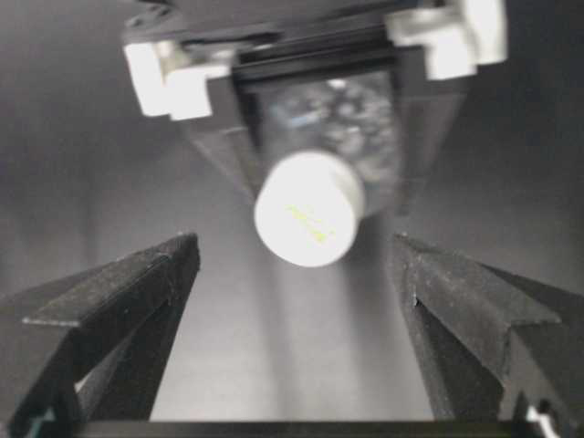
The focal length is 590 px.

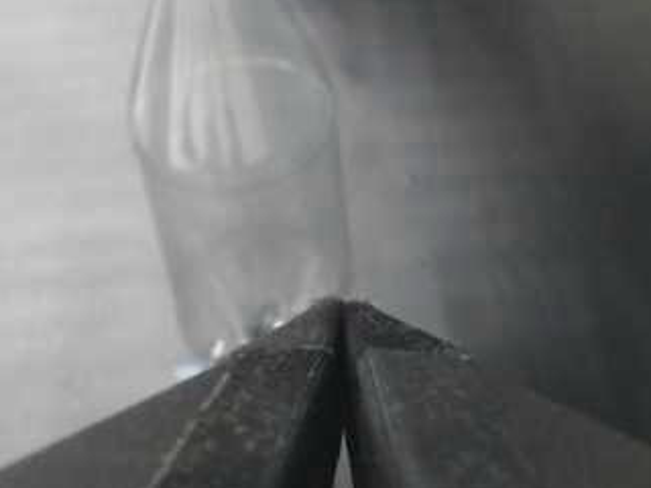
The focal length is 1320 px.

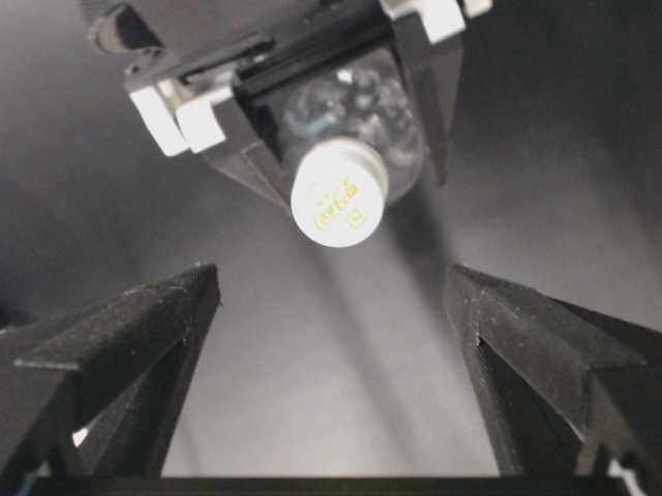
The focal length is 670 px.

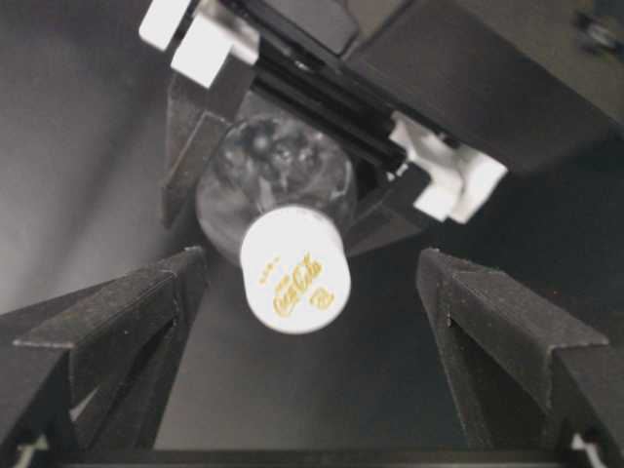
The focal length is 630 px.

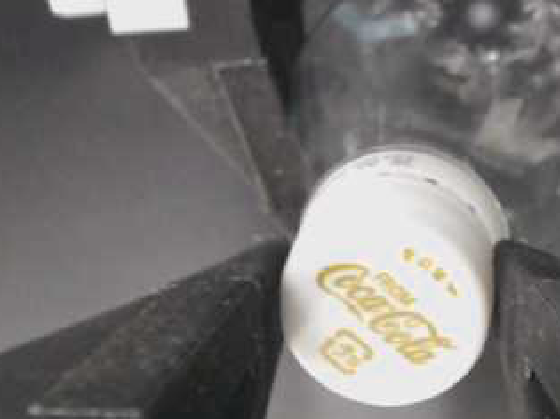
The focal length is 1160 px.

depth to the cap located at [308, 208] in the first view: 0.181 m
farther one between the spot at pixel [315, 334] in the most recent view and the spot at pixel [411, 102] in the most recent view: The spot at pixel [411, 102] in the most recent view
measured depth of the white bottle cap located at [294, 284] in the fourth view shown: 0.178 m
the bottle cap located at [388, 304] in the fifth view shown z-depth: 0.157 m
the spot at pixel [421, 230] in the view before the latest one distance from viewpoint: 0.260 m
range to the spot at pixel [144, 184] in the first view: 0.402 m
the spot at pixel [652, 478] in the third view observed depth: 0.077 m
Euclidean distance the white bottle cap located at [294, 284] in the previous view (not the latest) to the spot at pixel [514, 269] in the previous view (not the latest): 0.266 m
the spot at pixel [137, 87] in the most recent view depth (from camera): 0.368 m
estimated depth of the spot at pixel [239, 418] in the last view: 0.136 m
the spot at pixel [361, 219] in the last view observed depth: 0.154 m
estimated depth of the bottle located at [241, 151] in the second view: 0.323 m
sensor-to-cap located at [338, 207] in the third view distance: 0.217 m
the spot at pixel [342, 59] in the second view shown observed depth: 0.618 m
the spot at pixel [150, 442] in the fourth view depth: 0.122 m
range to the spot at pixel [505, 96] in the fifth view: 0.228 m
